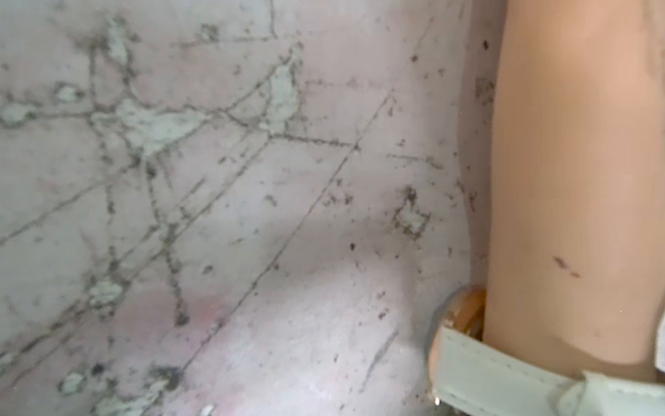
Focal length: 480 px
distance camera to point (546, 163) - 4 in.
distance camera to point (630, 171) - 4 in.
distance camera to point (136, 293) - 4 in.
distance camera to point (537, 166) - 4 in.
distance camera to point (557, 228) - 4 in.
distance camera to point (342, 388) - 5 in.
